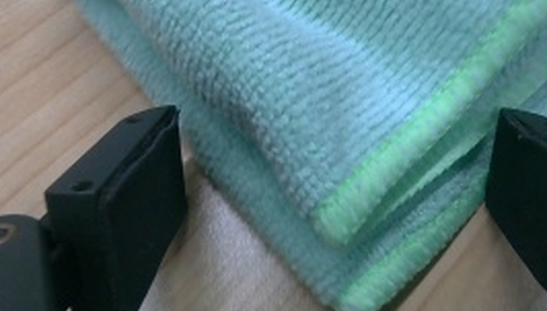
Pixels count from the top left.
Query: I'd like the distance from the camera to the spot at pixel (x=87, y=283). Give it in cm. Round it. Leave out the unit.
Result: 7
Query: How far would I have to move to get from the folded green cloth near (x=367, y=29) to the spot at pixel (x=151, y=176) in a straight line, in cm? Round it. Leave out the unit.
Result: 5
Query: Distance of the spot at pixel (x=29, y=110) relative to the spot at pixel (x=87, y=283), in cm? Round it. Leave out the unit.
Result: 7
Query: How far is it from the spot at pixel (x=66, y=221) over to the spot at pixel (x=375, y=171), in cm? Round it. Leave out the unit.
Result: 5
Query: Estimate the distance from the camera to the folded green cloth near (x=367, y=29). Give it in cm. Round it. Leave out the unit.
Result: 8
Query: Give me the range from the camera to the spot at pixel (x=406, y=153). Give it in cm. Round it. Leave out the unit.
Result: 7
